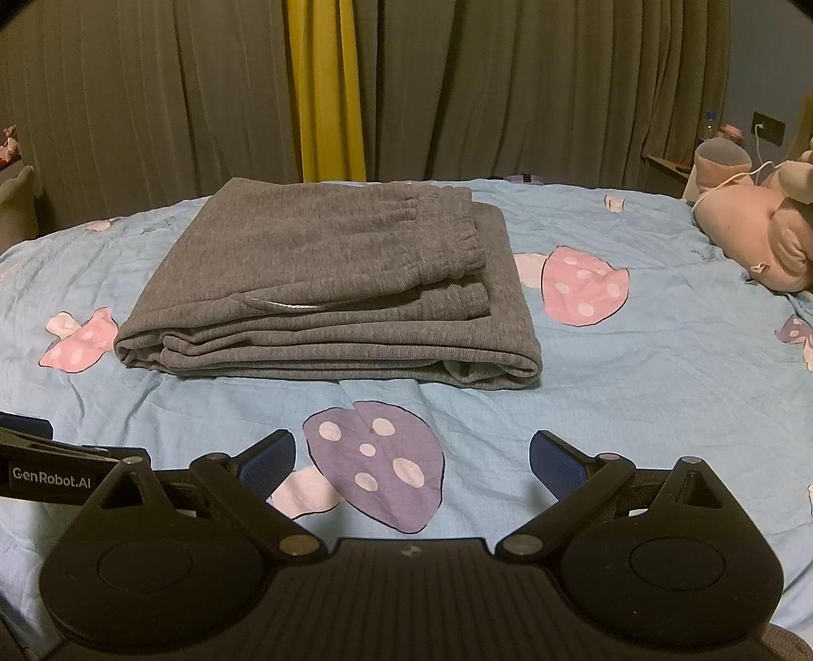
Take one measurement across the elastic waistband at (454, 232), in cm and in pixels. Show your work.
Physical size: about 4.5 cm
Opposite edges: (416, 239), (476, 229)
Apparent size = sqrt((476 - 416)^2 + (239 - 229)^2) = 61 px
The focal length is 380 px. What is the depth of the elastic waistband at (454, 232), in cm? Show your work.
Distance from the camera = focal length * physical size / apparent size = 380 * 4.5 / 61 = 28.0 cm
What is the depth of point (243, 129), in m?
1.026
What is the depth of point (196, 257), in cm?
31.2
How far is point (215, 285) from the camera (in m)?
0.265
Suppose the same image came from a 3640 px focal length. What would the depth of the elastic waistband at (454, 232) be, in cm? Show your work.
Distance from the camera = focal length * physical size / apparent size = 3640 * 4.5 / 61 = 268.5 cm
